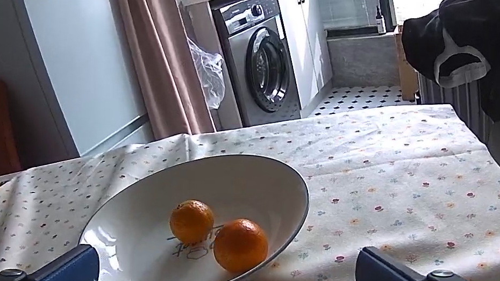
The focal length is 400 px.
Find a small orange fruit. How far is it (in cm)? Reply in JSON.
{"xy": [191, 223], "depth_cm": 33.9}
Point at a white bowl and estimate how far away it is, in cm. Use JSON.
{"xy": [147, 264], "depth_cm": 34.2}
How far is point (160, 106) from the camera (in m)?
1.373
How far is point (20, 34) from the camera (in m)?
1.003
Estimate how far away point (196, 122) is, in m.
1.480
